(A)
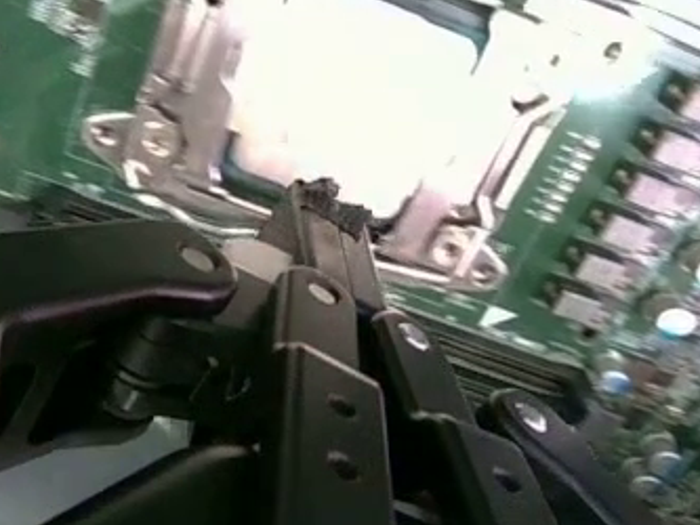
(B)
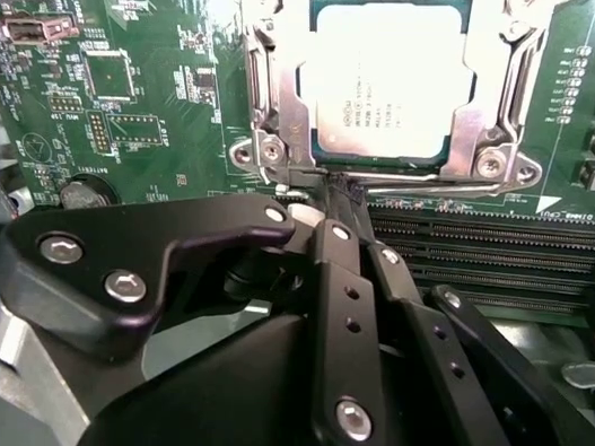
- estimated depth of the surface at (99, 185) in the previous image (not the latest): 19 cm
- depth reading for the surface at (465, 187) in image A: 19 cm
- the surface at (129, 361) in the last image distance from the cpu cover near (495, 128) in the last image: 12 cm
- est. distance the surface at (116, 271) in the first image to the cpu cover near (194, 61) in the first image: 8 cm
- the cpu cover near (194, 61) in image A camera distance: 17 cm
